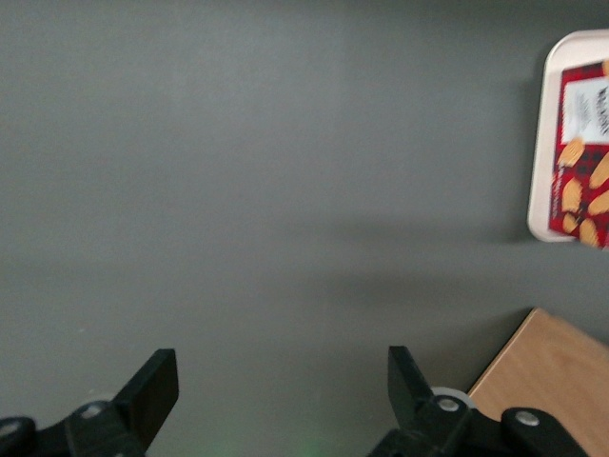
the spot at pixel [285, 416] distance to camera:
0.619 m
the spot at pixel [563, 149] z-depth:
0.480 m
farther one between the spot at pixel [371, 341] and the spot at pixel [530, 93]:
The spot at pixel [371, 341]
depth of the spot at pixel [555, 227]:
0.507 m
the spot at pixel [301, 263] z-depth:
0.544 m
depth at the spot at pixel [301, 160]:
0.504 m
